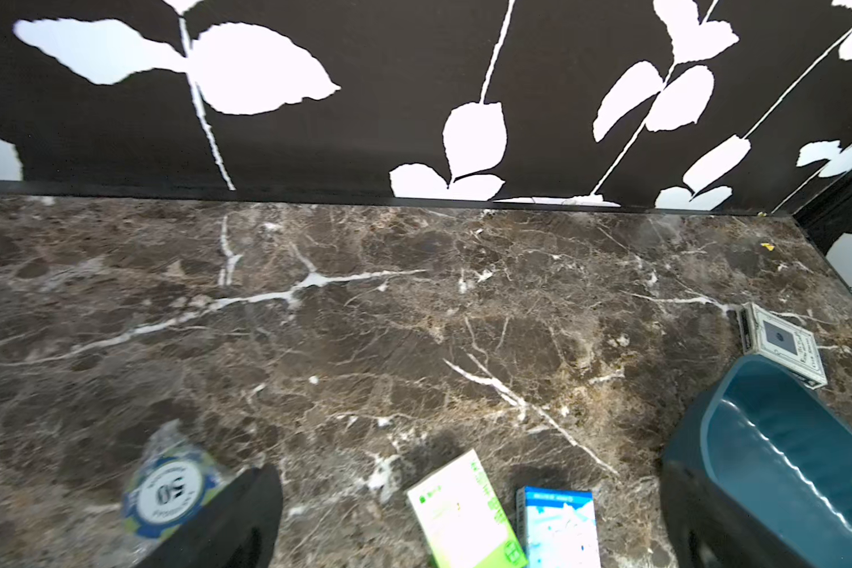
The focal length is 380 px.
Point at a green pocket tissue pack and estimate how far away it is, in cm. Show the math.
Pixel: (478, 554)
Edge pixels: (432, 552), (506, 517)
Span in the image = √((506 - 432)² + (552 - 517)²) = 82 px
Real span ≈ 5.0 cm
Depth = focal length × real span / span in the image = 380 × 5.0 / 82 = 23.2 cm
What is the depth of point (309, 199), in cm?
39.3
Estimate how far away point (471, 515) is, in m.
0.245
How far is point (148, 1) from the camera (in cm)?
25.9
